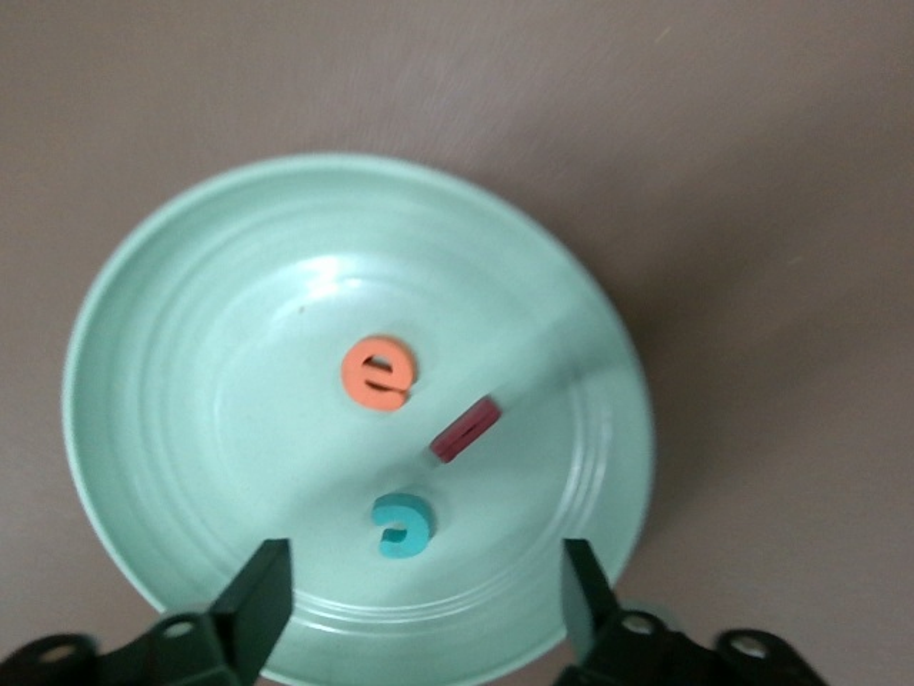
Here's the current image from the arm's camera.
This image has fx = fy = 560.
<question>In which lateral direction, left or right, does the green plate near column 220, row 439 sit relative to the gripper?</question>
<answer>left</answer>
<question>Tell me how much farther the gripper must advance to line up with the green plate.</question>
<answer>4.4 cm</answer>
